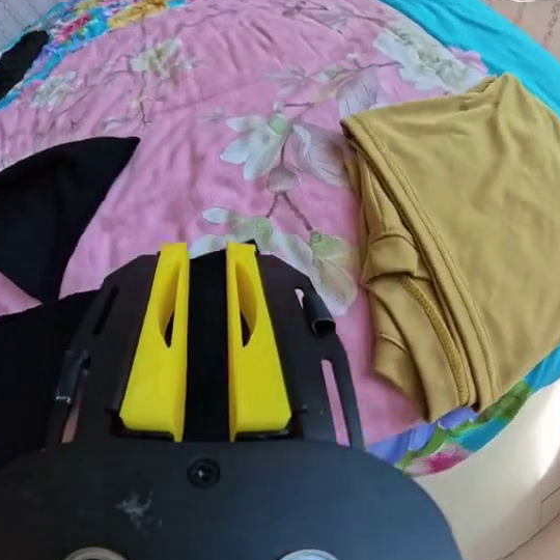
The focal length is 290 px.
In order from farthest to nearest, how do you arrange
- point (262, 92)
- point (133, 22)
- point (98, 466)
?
point (133, 22) > point (262, 92) > point (98, 466)

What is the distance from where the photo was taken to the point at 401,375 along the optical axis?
0.193 m

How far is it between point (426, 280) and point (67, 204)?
1.212 ft

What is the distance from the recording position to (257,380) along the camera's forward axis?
71 mm

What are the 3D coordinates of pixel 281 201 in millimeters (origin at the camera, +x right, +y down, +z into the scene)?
(3, -70, 257)

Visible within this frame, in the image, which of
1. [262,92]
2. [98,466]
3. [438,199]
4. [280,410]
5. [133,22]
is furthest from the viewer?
[133,22]

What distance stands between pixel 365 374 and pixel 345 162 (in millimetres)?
179

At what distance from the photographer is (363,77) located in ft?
0.921

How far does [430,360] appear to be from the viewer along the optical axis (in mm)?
188

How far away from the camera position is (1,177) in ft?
0.913

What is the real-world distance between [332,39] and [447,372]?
1.413 ft

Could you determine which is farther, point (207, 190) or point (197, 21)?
point (197, 21)

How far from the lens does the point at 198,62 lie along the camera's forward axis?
13.68 inches

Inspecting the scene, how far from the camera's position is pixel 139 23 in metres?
0.444

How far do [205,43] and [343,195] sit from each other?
0.364 m

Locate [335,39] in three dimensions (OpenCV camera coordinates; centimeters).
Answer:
(10.3, -33.8, 33.6)

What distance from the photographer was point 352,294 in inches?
8.75

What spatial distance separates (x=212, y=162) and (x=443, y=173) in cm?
22.2

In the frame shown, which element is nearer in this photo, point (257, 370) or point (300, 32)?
point (257, 370)

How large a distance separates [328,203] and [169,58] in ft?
1.233

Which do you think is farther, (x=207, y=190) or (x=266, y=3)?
(x=266, y=3)

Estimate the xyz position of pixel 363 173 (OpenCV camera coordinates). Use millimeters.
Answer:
(74, -86, 235)

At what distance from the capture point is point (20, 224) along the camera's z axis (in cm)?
27.2
